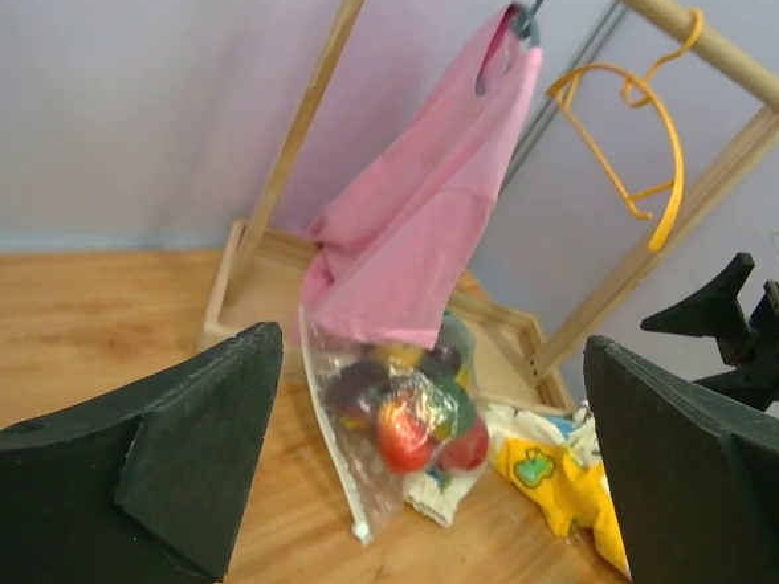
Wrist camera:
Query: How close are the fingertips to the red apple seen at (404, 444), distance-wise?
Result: 44.7 cm
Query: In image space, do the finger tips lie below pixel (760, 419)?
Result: no
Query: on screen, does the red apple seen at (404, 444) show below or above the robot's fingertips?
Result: below
